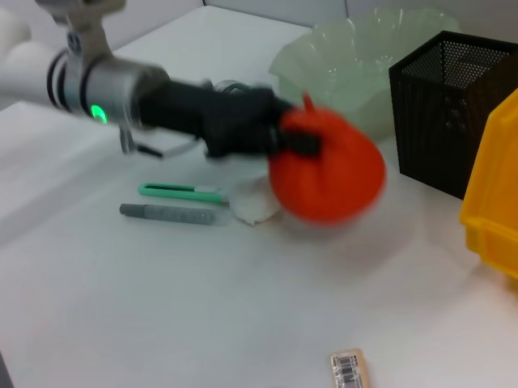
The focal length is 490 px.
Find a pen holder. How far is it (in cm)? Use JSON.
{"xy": [445, 113], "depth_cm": 37.6}
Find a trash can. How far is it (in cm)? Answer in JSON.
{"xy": [494, 194], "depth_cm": 31.5}
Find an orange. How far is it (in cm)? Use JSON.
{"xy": [327, 173], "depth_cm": 35.7}
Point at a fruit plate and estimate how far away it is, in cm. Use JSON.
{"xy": [341, 56], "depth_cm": 62.7}
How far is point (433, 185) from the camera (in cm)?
43.7
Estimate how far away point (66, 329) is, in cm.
42.3
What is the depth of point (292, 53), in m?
0.599
